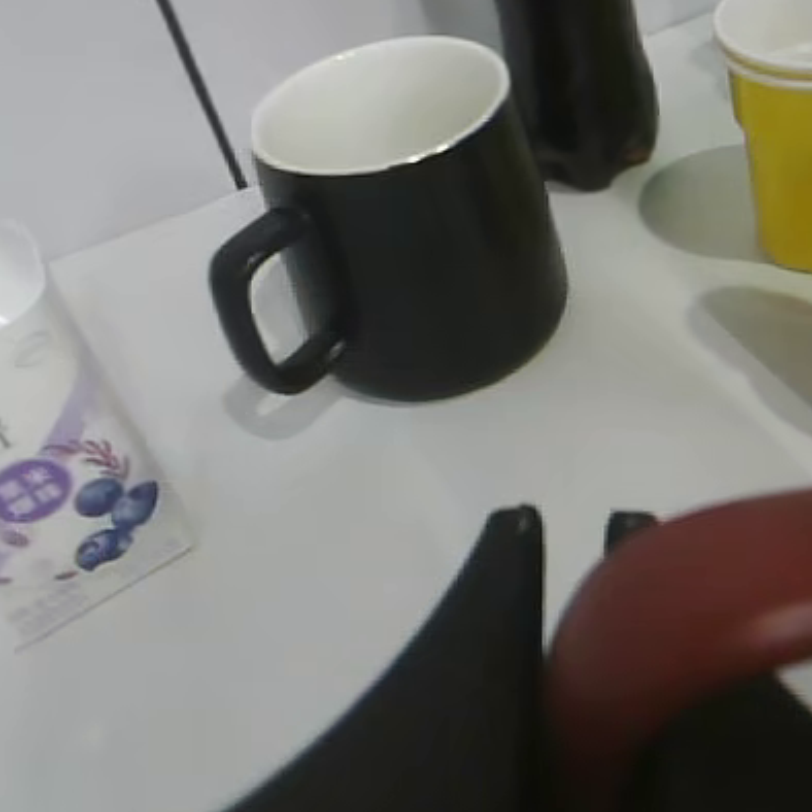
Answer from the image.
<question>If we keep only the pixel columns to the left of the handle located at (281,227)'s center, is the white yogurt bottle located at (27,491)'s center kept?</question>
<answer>yes</answer>
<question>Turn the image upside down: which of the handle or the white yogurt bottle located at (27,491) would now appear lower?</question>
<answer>the handle</answer>
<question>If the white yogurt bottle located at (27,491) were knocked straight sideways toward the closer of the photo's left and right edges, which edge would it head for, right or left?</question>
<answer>left</answer>
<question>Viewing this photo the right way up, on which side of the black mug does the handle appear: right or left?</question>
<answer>left</answer>
